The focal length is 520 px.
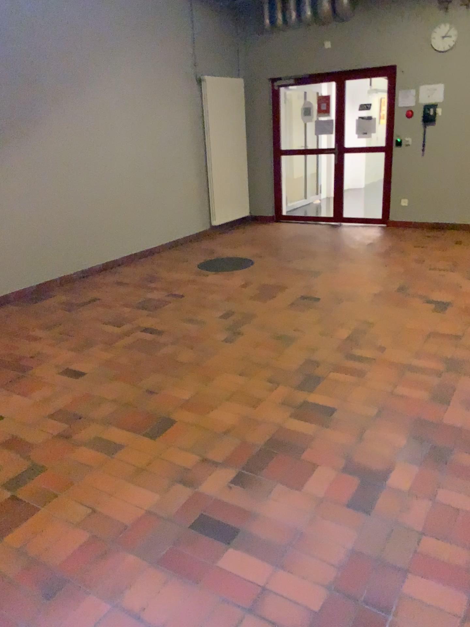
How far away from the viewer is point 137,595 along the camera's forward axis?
5.82 ft

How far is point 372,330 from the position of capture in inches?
153

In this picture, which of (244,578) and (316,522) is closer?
(244,578)

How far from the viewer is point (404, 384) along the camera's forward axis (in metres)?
3.09

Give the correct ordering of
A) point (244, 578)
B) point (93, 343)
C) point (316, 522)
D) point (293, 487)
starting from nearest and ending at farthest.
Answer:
point (244, 578)
point (316, 522)
point (293, 487)
point (93, 343)

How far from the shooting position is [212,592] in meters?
1.77

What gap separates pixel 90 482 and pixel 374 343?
7.16 ft

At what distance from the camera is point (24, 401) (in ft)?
10.2

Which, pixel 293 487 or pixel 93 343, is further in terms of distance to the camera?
pixel 93 343

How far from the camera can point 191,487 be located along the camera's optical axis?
2303 mm

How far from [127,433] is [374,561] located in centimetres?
140

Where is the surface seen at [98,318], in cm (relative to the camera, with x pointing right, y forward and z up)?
(-117, 446, -10)

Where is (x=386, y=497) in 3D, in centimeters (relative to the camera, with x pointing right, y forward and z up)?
(64, 218, -80)

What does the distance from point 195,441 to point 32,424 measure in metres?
0.96

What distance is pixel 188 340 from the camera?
3904 mm

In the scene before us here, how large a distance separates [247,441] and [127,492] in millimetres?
648

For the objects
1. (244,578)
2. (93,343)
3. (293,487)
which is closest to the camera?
(244,578)

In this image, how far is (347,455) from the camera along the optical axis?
246 centimetres

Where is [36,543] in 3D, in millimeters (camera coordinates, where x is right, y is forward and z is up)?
(-769, 2023, -924)

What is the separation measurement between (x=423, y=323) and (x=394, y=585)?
2.52 m

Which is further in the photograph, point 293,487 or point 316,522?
point 293,487

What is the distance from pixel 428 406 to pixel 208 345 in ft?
5.26

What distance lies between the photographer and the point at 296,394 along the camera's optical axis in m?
3.06
